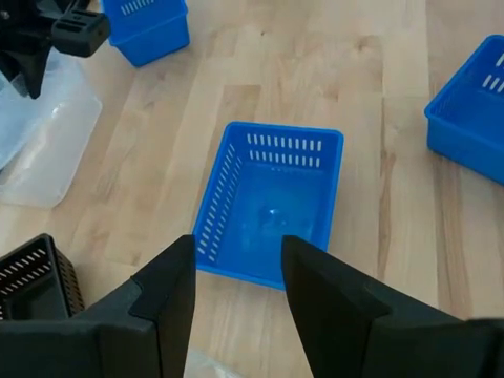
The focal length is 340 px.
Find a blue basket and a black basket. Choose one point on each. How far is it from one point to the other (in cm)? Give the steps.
Blue basket: pixel (484, 110), depth ≈ 33.9 cm
Black basket: pixel (22, 289), depth ≈ 37.5 cm
Difference across the image ≈ 52.0 cm
Depth difference = 37.5 - 33.9 = 3.6 cm
Straight-line distance = √(difference across the image² + depth difference²) = √(52.0² + 3.6²) = 52.1 cm
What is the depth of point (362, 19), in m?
0.434
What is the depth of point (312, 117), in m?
0.389
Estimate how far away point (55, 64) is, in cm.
40.7
